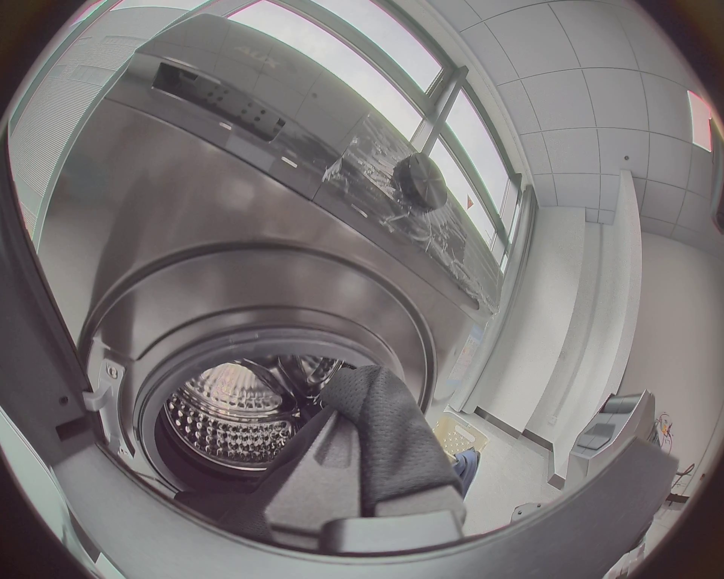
Tell me the distance from the viewpoint to the point at (279,256). (in millimeters) A rough figure will do. Don't use digits. Answer: One hundred forty-two millimetres
Please identify which of the point at (268,139) and the point at (295,413) is nearest the camera. Answer: The point at (268,139)
How far off is the point at (346,188) from whoever took this picture, in millimeters? A rough figure will do. Don't use digits. Answer: One hundred forty-five millimetres
